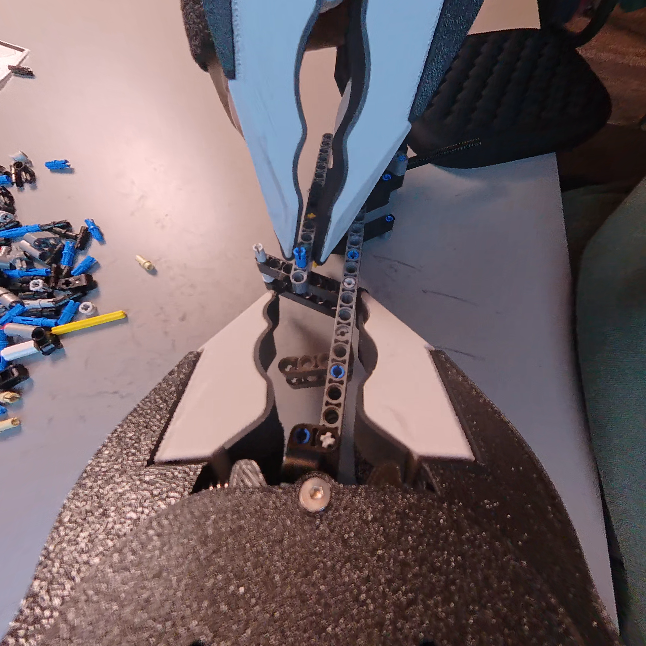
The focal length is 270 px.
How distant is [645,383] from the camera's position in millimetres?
135

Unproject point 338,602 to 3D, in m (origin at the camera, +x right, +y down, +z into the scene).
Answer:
(0.002, 0.041, 0.040)

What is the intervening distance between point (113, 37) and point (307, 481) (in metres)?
0.388

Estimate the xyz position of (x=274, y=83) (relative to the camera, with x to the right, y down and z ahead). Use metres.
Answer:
(-0.016, -0.077, 0.088)

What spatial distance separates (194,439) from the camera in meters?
0.066

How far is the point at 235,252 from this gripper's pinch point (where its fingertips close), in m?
0.077

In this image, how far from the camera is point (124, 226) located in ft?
0.615

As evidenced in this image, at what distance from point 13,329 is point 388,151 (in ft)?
0.723

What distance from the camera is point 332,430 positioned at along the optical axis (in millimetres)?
85

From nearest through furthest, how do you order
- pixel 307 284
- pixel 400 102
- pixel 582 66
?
pixel 400 102 < pixel 307 284 < pixel 582 66

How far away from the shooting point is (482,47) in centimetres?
23.2

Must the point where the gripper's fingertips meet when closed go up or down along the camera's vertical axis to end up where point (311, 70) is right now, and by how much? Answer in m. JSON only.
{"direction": "up", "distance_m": 0.211}

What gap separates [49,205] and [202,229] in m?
0.107

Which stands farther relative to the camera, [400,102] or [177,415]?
[400,102]

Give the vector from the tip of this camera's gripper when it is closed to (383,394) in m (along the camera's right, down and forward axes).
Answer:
(0.017, 0.035, -0.074)

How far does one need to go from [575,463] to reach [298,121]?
0.225 meters

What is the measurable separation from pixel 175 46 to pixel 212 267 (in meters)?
0.225

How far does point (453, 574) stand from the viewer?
0.139 feet

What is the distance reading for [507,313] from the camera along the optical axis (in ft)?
0.601

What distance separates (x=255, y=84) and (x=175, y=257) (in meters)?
0.128

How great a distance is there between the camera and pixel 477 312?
0.183 metres

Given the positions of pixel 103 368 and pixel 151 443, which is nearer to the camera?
pixel 151 443

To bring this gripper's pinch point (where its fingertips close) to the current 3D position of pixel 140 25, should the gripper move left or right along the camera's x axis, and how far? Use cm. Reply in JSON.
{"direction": "left", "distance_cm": 16.7}

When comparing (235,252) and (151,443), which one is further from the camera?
(235,252)

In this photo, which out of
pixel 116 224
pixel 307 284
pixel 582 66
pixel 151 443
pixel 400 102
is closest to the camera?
pixel 151 443

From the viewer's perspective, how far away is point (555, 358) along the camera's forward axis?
0.175 metres

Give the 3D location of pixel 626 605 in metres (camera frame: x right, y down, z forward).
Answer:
(0.152, 0.141, 0.136)
